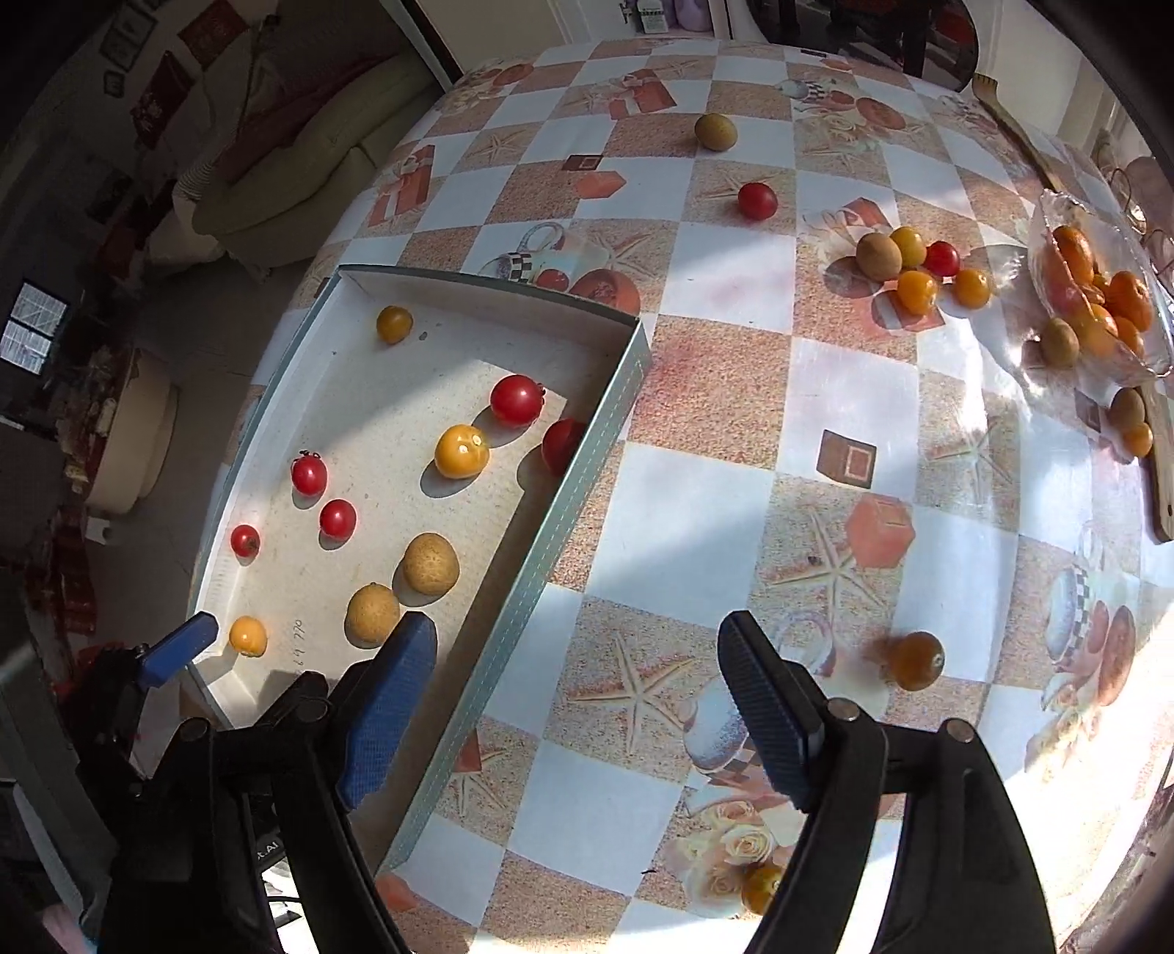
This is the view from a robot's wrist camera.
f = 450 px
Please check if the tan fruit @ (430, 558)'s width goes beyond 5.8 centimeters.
No
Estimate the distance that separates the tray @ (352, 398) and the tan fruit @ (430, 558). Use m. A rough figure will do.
0.13 meters
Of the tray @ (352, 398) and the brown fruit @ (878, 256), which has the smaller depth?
The brown fruit
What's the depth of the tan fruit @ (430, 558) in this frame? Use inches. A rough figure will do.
7 inches
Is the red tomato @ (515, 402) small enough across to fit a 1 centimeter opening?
No
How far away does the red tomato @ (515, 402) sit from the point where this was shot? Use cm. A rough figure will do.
19 centimeters
